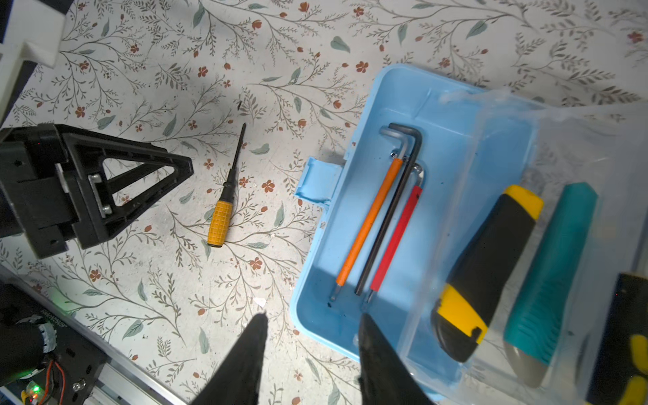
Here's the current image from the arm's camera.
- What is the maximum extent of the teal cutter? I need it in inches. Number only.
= 5.4
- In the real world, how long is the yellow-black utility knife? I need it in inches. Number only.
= 5.5
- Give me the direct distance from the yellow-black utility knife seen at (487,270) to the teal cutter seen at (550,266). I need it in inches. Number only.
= 1.9
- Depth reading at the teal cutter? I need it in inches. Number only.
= 7.0
